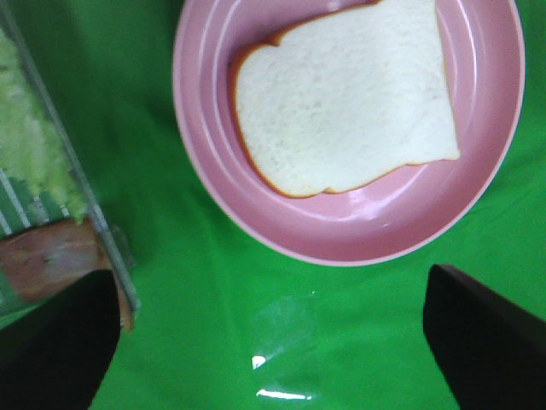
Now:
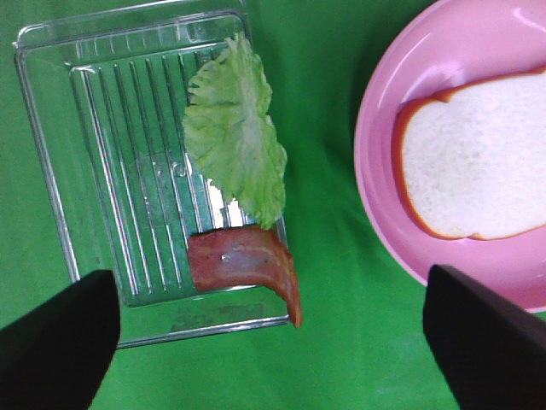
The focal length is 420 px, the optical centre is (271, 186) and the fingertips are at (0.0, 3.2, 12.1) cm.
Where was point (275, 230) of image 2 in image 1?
[93, 222]
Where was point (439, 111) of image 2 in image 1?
[271, 57]
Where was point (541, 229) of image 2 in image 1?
[391, 174]
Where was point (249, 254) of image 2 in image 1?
[79, 251]
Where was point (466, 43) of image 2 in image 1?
out of view
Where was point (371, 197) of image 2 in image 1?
[211, 165]
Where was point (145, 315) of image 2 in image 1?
out of view
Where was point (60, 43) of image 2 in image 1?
out of view
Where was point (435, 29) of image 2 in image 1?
out of view
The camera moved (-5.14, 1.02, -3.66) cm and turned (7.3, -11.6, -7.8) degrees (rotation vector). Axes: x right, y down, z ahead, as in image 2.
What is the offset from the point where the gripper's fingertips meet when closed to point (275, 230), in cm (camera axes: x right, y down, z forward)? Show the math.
Match in image 1: (93, 222)
Lens distortion: small
Without the rotation = (93, 222) rotated by (-7.3, 11.6, 7.8) degrees = (178, 255)
Parallax in x = 178 - 275 = -97 px
Pixels from centre = 178 - 271 = -93 px
Depth = (focal length * move right - pixels from centre * move ahead) / parallax = (420 * (-5.14) - (-93) * (-3.66)) / (-97) = (-2158.8 - 340.38) / (-97) = -2499.18 / (-97) = 25.8 cm
Right of the camera = (x - centre x) * depth / focal length = (275 - 271) * 25.8 / 420 = 0.2 cm
Down from the camera = (y - centre y) * depth / focal length = (230 - 186) * 25.8 / 420 = 2.7 cm
Offset = (right, down, depth) - fingertips = (0.2, 2.7, 25.8) - (0.0, 3.2, 12.1) = (0.2, -0.5, 13.7) cm
If I closed now, would that point be between the fingertips? no
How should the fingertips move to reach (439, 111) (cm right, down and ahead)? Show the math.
Match in image 1: (271, 57)
Lens distortion: small
Without the rotation = (271, 57) rotated by (-7.3, 11.6, 7.8) degrees = (370, 118)
Parallax in x = 370 - 439 = -69 px
Pixels from centre = 370 - 271 = 99 px
Depth = (focal length * move right - pixels from centre * move ahead) / parallax = (420 * (-5.14) - 99 * (-3.66)) / (-69) = (-2158.8 - (-362.34)) / (-69) = -1796.46 / (-69) = 26.0 cm
Right of the camera = (x - centre x) * depth / focal length = (439 - 271) * 26.0 / 420 = 10.4 cm
Down from the camera = (y - centre y) * depth / focal length = (111 - 186) * 26.0 / 420 = -4.6 cm
Offset = (right, down, depth) - fingertips = (10.4, -4.6, 26.0) - (0.0, 3.2, 12.1) = (10.4, -7.8, 13.9) cm
If I closed now, would that point be between the fingertips? no
